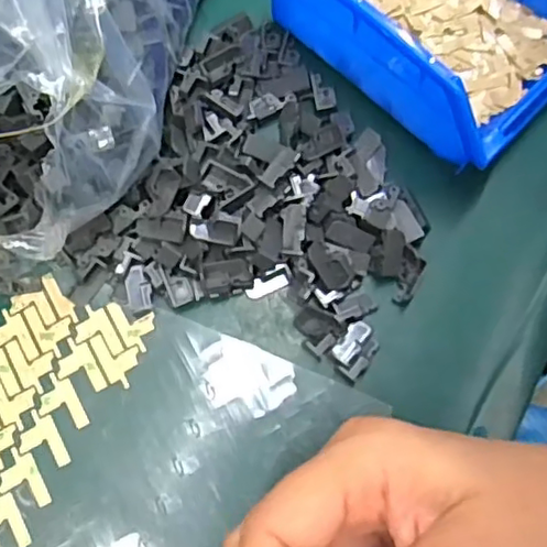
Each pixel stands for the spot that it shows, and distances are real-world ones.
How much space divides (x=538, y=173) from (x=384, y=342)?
112 mm

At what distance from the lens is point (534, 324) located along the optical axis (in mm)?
298

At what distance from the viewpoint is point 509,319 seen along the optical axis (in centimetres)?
30.1

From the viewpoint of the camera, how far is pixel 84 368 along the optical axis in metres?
0.296

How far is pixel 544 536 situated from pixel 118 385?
180 millimetres

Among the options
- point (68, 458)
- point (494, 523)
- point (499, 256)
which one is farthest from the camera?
point (499, 256)

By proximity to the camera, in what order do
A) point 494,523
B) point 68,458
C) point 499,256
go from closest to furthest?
point 494,523 < point 68,458 < point 499,256

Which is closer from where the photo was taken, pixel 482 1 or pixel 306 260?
pixel 306 260

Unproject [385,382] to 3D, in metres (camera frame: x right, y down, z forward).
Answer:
(0.048, 0.046, 0.298)

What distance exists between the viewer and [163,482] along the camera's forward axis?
28.5cm

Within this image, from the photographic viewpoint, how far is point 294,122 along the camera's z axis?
0.312 metres

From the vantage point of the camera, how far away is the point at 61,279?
1.002 feet

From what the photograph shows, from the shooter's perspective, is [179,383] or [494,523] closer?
[494,523]

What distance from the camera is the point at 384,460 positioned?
187mm

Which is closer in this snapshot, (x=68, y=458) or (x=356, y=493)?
(x=356, y=493)

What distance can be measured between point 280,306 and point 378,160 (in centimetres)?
8.1

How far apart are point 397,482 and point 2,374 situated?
18.6 cm

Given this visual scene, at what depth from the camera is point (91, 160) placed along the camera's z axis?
28.7 cm

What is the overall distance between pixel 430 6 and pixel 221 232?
0.511 ft

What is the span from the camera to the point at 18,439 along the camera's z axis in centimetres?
28.7

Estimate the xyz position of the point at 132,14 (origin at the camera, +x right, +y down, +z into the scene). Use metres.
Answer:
(-0.062, -0.114, 0.285)

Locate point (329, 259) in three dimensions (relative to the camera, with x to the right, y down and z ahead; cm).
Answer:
(2.4, -0.7, 29.7)
